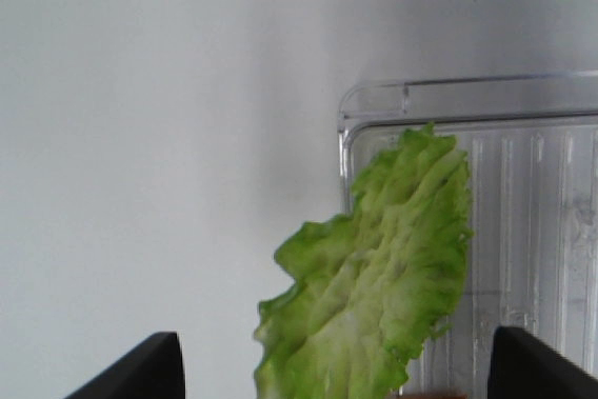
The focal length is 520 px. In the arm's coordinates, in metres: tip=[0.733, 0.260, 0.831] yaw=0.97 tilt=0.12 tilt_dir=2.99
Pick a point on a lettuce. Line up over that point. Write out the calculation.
Lettuce: pixel (377, 273)
Going straight down, the gripper lands at: (338, 321)
Gap right in the picture ≈ 0.012 m
Gap up in the picture ≈ 0.006 m
Picture right, in the arm's axes = (cos(yaw), sin(yaw)) = (cos(0.97), sin(0.97)) = (0.565, 0.825)
Picture up, in the arm's axes = (-sin(yaw), cos(yaw)) = (-0.825, 0.565)
Move = gap right * picture right + gap up * picture up = 0.012 * (0.565, 0.825) + 0.006 * (-0.825, 0.565) = (0.002, 0.013) m
New position = tip + move = (0.733, 0.260) + (0.002, 0.013) = (0.735, 0.273) m
Length of the move = sqrt(0.002^2 + 0.013^2) = 0.013 m
Lined up already (within 0.02 m)? 0.013 < 0.02, so yes
